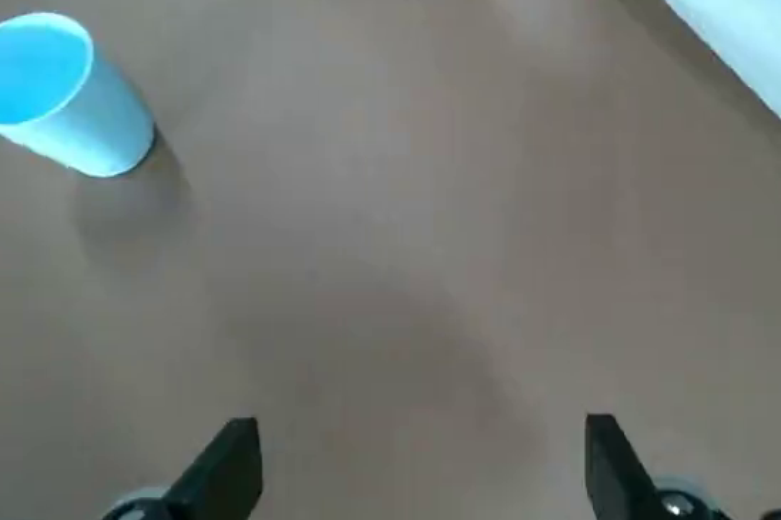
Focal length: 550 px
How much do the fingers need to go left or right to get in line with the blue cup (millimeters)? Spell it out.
two hundred nine millimetres left
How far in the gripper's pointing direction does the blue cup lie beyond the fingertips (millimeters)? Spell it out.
one hundred sixty-four millimetres
